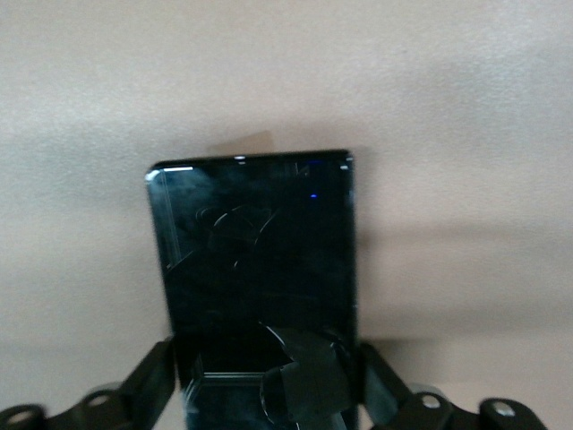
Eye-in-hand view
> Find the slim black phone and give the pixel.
<260, 287>
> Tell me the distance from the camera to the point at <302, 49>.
Roughly 11.0 cm from the viewpoint.
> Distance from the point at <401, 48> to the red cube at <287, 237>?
I can't see the red cube here.
